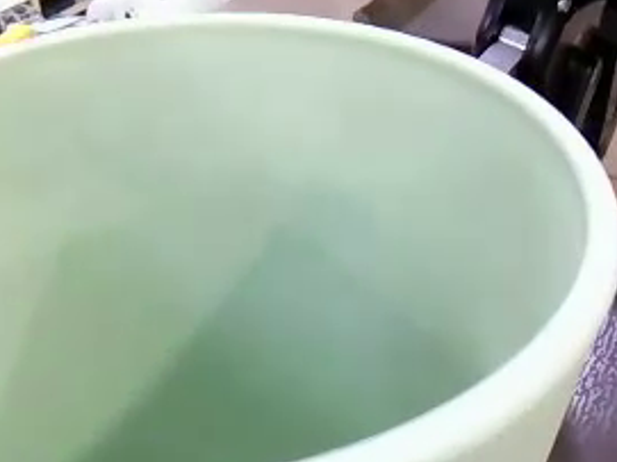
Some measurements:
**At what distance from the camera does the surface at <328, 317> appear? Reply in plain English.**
The camera is separated from the surface at <328, 317> by 123 mm.

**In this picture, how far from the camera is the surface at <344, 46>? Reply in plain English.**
The camera sees the surface at <344, 46> at a depth of 107 mm.

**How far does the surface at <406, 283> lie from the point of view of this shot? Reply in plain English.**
The distance between the lens and the surface at <406, 283> is 113 mm.

